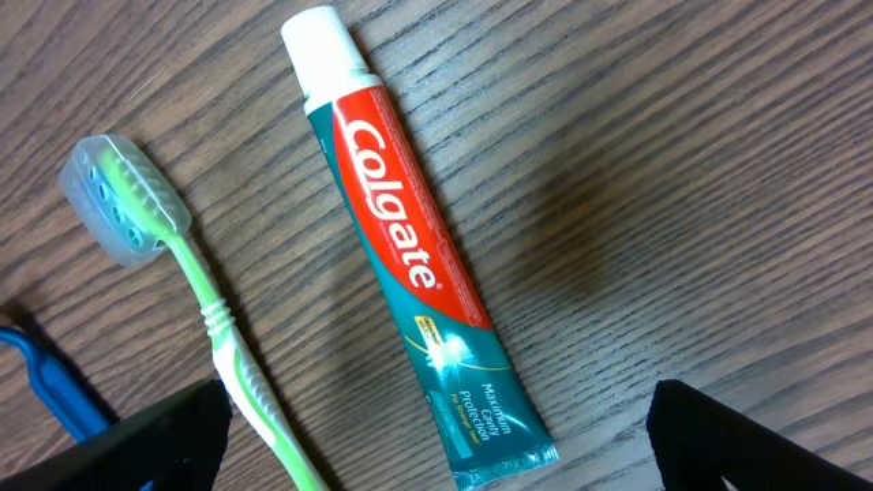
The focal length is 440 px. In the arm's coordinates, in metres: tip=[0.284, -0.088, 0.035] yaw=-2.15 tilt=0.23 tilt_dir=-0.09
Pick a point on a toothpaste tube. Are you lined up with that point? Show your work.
Toothpaste tube: at (416, 259)
Going straight down, the gripper lands at: (444, 344)
Error right in the image ~ -0.008 m
Error up in the image ~ 0.025 m
Image right, in the arm's axes = (cos(yaw), sin(yaw)) = (cos(-2.15), sin(-2.15)) = (-0.547, -0.837)
Image up, in the arm's axes = (-sin(yaw), cos(yaw)) = (0.837, -0.547)
Move = error right * image right + error up * image up = -0.008 * (-0.547, -0.837) + 0.025 * (0.837, -0.547) = (0.025, -0.007) m
Goal = tip + move = (0.284, -0.088) + (0.025, -0.007) = (0.309, -0.095) m
Distance to move = sqrt(0.025**2 + (-0.007)**2) = 0.026 m
Lined up (within 0.02 m)? 0.026 >= 0.02, so no
